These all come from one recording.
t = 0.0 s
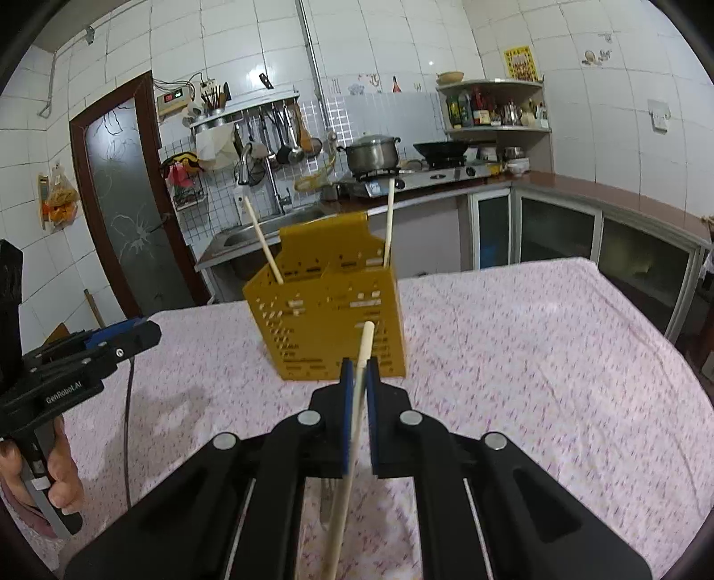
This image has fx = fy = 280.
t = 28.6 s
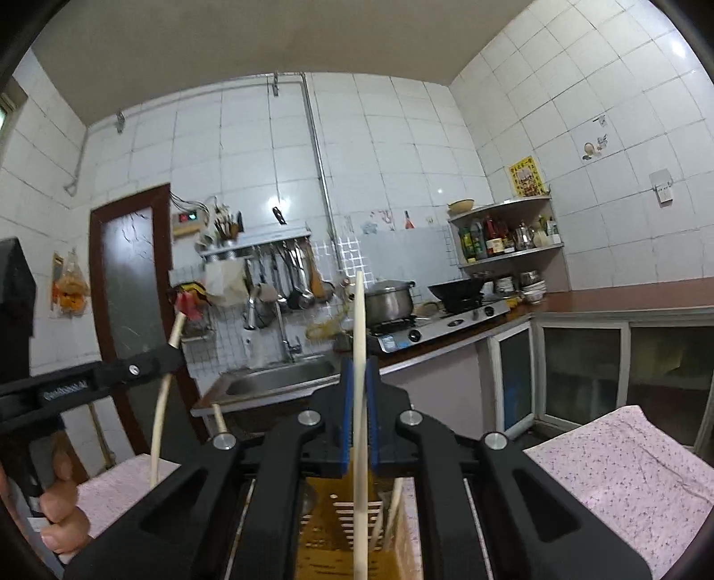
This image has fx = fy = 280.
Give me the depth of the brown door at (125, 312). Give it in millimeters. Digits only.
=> 1160
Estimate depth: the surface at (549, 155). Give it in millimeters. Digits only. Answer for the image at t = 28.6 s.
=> 1298
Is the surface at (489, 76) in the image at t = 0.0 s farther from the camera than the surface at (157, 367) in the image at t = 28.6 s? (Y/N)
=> Y
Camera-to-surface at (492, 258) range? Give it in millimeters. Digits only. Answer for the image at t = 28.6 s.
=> 1535
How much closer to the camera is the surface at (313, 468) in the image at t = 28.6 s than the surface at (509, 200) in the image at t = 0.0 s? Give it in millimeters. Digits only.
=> 1180
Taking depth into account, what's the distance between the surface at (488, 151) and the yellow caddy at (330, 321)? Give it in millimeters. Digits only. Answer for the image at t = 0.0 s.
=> 1831
